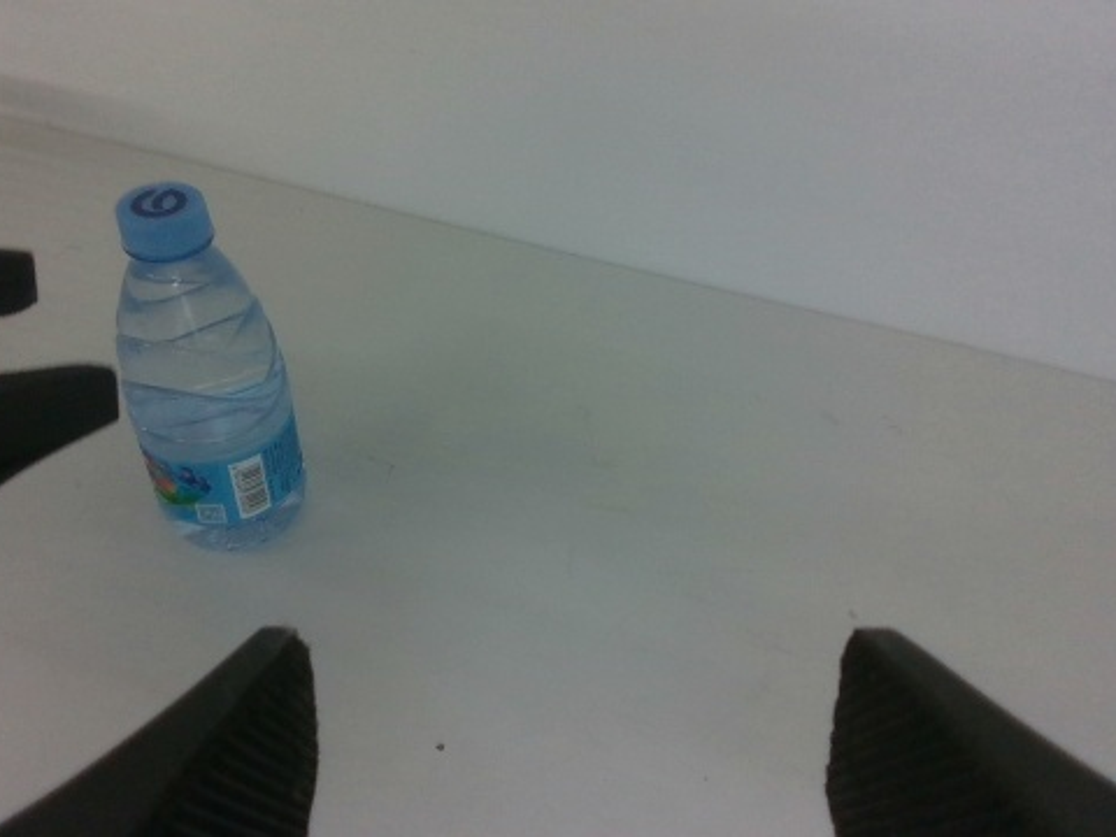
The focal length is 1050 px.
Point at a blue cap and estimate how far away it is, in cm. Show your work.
Position in the image: (166, 229)
Edges: (122, 232), (205, 211)
Apparent size = √((205 - 122)² + (232 - 211)²) = 86 px
Real size ≈ 2.9 cm
Distance from the camera = focal length × real size / apparent size = 1050 × 2.9 / 86 = 35.4 cm
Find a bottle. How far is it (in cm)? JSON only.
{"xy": [208, 394], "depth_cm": 41.5}
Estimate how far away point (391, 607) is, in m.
0.46
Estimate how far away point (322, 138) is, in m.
0.68
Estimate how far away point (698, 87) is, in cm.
56.5
